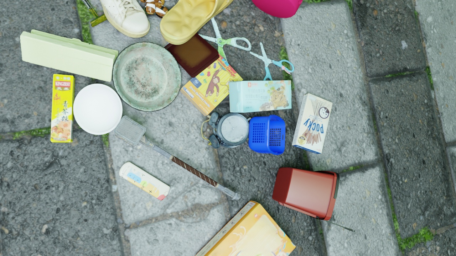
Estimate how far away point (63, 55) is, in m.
0.678
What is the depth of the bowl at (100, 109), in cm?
72.4
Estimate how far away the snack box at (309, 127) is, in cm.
89.7
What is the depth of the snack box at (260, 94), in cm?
81.1
